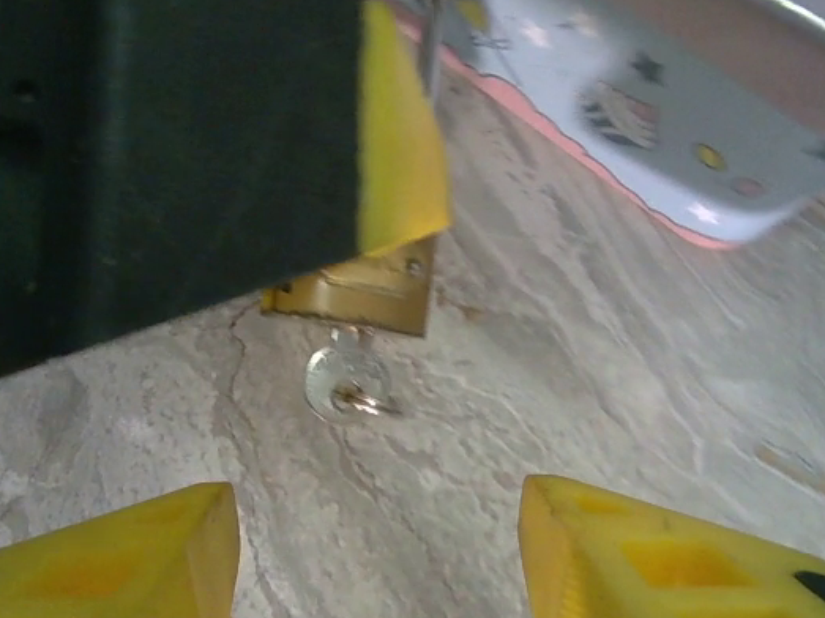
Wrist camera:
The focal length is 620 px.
[request] How big is the sideways gap from the hand to the key at (339, 380), and which way? Report lengths in cm.
[reply] 0.9 cm to the left
[request] Estimate the camera's range to the key at (339, 380). Report lengths in cm.
[reply] Approximately 14.5 cm
